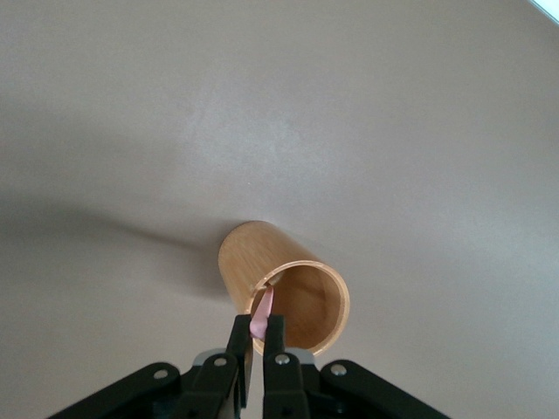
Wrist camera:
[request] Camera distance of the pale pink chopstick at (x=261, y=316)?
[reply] around 158 millimetres
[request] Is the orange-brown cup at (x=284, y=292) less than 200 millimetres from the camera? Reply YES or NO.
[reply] NO
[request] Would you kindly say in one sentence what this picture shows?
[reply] A black gripper holds a pale pink item at the mouth of a wooden cup on a smooth grey surface.
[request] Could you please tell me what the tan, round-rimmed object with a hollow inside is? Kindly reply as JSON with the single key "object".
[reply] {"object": "wooden cup"}
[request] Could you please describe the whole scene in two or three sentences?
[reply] A black two-fingered gripper reaches in from the bottom of the view, with a slim pale pink item between its fingertips. Just beyond it is a tan wooden cup with a round open mouth, on a plain grey surface. Soft shadows fall to the left, and a bright pale blue patch shows in the top right corner.
